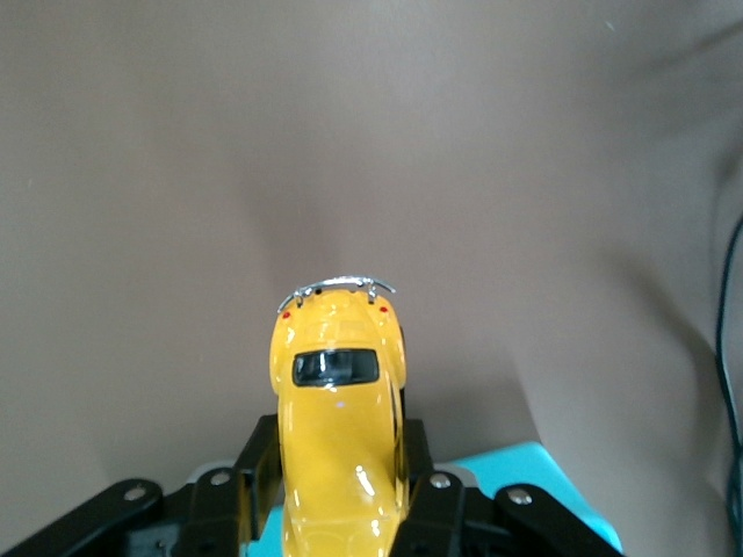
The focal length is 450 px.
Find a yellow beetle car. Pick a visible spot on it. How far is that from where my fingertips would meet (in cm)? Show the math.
Where the fingertips would meet: pixel (344, 443), depth ≈ 16.4 cm
Yellow beetle car: pixel (337, 342), depth ≈ 14.5 cm
Forward = object depth - fingertip depth = 14.5 - 16.4 = -1.9 cm
Right of the fingertips ≈ -0.1 cm
Down from the fingertips ≈ -4.0 cm
Total distance = sqrt(forward^2 + right^2 + down^2) = sqrt((-1.9)^2 + (-0.1)^2 + (-4.0)^2) = 4.4 cm
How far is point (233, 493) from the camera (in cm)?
11.1
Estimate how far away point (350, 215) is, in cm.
31.5
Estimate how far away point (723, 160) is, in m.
0.292
